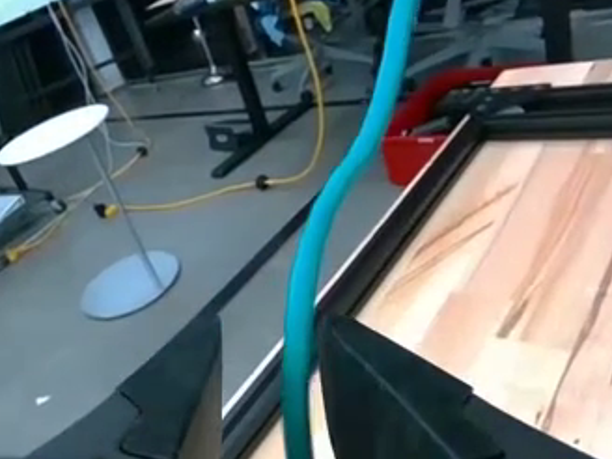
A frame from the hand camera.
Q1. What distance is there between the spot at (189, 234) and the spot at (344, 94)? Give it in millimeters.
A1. ~1374 millimeters

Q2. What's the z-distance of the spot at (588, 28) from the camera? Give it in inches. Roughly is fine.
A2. ~124 inches

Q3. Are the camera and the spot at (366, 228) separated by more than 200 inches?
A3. no

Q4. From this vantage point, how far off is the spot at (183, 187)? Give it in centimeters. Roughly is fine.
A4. ~291 centimeters

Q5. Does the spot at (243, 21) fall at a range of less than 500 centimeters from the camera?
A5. yes

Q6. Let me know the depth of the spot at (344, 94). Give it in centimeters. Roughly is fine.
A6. ~339 centimeters

